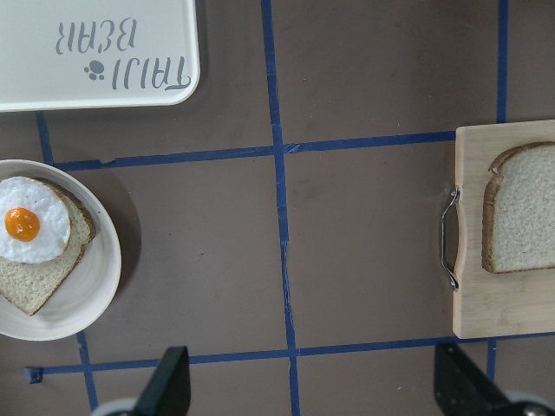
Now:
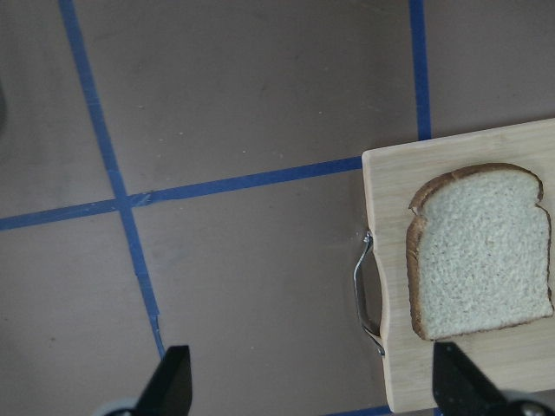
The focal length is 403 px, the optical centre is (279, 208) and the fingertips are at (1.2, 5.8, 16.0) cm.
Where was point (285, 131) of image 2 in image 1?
[403, 107]
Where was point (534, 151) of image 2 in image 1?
out of view
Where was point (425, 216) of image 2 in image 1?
[502, 174]
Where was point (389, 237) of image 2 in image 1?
[472, 191]
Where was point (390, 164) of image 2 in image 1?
[478, 136]
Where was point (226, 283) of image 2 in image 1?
[343, 220]
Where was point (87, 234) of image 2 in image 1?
[247, 171]
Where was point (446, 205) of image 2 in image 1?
[517, 168]
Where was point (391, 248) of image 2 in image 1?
[472, 200]
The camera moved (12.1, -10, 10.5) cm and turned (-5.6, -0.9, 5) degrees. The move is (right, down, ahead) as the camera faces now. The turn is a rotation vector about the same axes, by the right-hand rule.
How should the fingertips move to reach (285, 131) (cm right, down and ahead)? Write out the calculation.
Same point in image 1: (403, 107)
Lens distortion: small
Without the rotation = (403, 107) rotated by (5.6, 0.9, -5) degrees = (403, 52)
Shift in x = 403 − 285 = 118 px
Pixels from centre = 403 − 279 = 124 px
Depth = (focal length × move right − pixels from centre × move ahead) / shift = (403 × 12.1 − 124 × 10.5) / 118 = (4876.3 − 1302) / 118 = 3574.3 / 118 = 30.3 cm
Right of the camera = (x − centre x) × depth / focal length = (285 − 279) × 30.3 / 403 = 0.5 cm
Down from the camera = (y − centre y) × depth / focal length = (131 − 208) × 30.3 / 403 = -5.8 cm
From the fingertips = (right, down, depth) − fingertips = (0.5, -5.8, 30.3) − (1.2, 5.8, 16.0) = (-0.7, -11.6, 14.3) cm
Between the fingers? no
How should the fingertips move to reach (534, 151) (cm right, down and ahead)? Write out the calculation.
Same point in image 1: out of view, so can't triangulate
Estimated depth ≈ 29.6 cm
Right of the camera = (x − centre x) × depth / focal length = (534 − 279) × 29.6 / 403 = 18.7 cm
Down from the camera = (y − centre y) × depth / focal length = (151 − 208) × 29.6 / 403 = -4.2 cm
From the fingertips = (right, down, depth) − fingertips = (18.7, -4.2, 29.6) − (1.2, 5.8, 16.0) = (17.5, -10.0, 13.6) cm
Between the fingers? no
